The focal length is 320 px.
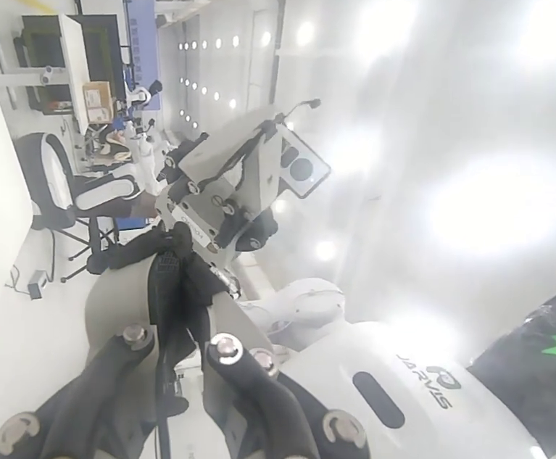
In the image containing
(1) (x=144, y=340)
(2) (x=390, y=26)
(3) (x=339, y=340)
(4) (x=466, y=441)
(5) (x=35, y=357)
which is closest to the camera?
(1) (x=144, y=340)

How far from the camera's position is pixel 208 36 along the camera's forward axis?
6.84 m

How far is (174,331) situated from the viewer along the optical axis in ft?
0.39

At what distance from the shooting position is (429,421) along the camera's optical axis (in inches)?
14.61

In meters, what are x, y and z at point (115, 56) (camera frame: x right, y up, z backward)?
(-1.513, 1.583, -2.868)

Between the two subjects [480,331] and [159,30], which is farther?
[159,30]

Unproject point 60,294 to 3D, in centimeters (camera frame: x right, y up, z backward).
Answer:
(-208.6, -62.4, -262.7)

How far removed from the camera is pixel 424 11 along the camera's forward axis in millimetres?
3957

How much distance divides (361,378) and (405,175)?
4133mm

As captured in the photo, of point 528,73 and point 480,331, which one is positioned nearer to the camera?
point 528,73

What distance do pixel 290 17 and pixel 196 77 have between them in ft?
7.46

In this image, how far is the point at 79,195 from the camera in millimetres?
2313

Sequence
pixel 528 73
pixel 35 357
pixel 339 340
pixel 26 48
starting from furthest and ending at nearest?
1. pixel 528 73
2. pixel 26 48
3. pixel 35 357
4. pixel 339 340

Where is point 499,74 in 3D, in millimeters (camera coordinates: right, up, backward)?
(1731, 1253, -3520)

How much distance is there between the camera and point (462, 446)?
361 millimetres

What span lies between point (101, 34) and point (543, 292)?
14.451 feet

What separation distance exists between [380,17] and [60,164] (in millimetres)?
3866

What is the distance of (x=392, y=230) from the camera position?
448.6cm

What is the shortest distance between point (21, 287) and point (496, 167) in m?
4.09

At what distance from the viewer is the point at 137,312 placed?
102 mm

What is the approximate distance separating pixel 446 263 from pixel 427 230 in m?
0.40

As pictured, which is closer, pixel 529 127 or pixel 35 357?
pixel 35 357

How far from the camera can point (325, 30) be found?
5.00 meters
